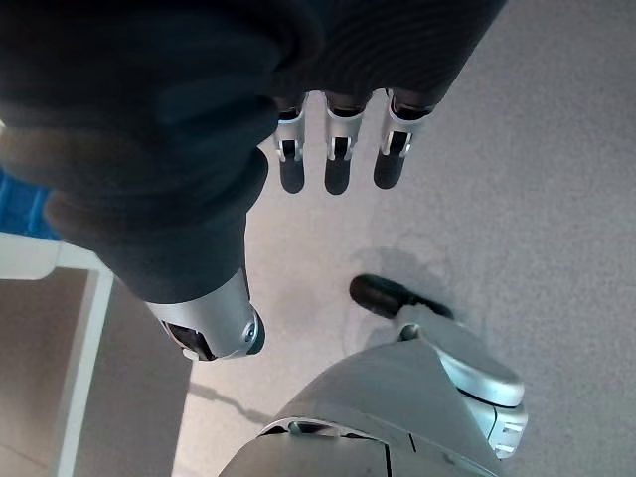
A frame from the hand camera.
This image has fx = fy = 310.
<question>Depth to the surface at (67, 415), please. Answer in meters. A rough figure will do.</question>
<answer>0.81 meters</answer>
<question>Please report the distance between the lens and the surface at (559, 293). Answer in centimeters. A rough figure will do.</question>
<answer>53 centimeters</answer>
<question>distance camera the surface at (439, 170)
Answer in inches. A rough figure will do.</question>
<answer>24 inches</answer>
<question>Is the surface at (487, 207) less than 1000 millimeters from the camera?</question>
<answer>yes</answer>
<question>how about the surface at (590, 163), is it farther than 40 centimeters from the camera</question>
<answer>yes</answer>
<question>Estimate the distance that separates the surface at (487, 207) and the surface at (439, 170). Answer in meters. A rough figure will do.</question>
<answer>0.11 meters</answer>
